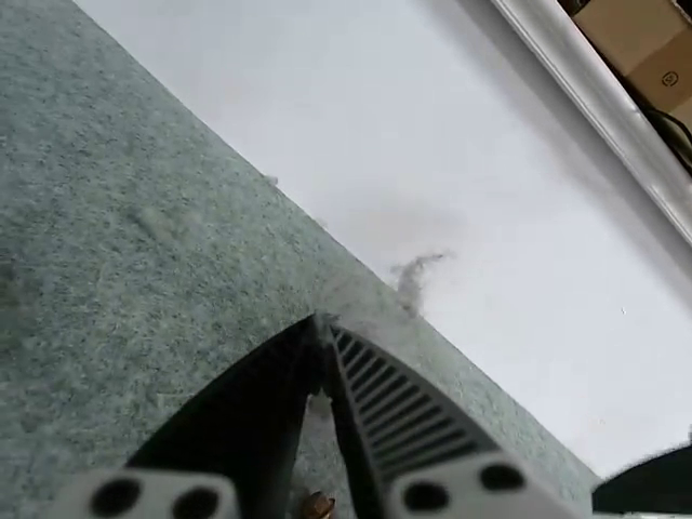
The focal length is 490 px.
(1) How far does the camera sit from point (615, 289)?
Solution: Roughly 18.6 in
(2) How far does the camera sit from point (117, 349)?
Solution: Roughly 8.8 in
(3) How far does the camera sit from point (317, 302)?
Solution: Roughly 14.4 in
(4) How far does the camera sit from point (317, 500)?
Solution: Roughly 9.8 in
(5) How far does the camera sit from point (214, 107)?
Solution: Roughly 16.6 in
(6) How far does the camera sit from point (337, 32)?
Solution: Roughly 15.2 in
